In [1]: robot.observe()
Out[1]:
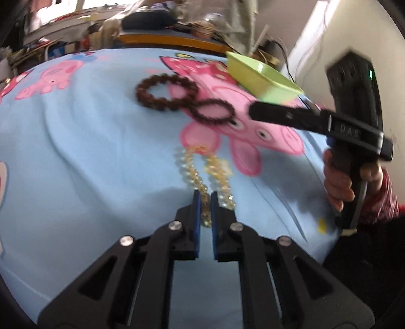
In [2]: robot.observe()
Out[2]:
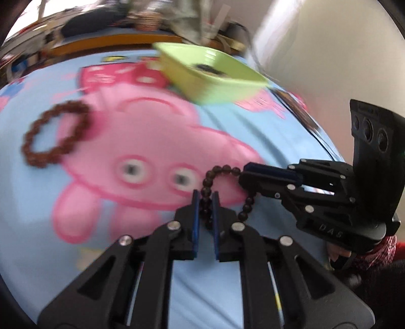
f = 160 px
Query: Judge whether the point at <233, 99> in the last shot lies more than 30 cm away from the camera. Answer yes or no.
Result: No.
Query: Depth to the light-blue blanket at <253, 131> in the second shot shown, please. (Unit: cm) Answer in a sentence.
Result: That's 22.0 cm.
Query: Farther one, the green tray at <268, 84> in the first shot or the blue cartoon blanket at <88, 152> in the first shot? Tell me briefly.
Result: Probably the green tray.
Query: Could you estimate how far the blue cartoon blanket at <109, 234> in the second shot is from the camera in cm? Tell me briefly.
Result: Roughly 8.9 cm.
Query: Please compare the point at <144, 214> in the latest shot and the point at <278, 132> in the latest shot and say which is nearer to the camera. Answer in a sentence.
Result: The point at <144, 214> in the latest shot is in front.
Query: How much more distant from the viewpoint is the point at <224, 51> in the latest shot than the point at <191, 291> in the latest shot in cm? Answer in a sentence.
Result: It's 39.9 cm farther away.
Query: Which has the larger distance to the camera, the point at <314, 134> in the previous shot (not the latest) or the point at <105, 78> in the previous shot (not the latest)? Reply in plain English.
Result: Farther: the point at <314, 134> in the previous shot (not the latest)
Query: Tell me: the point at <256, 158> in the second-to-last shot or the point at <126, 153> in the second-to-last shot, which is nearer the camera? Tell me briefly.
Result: The point at <126, 153> in the second-to-last shot, I think.
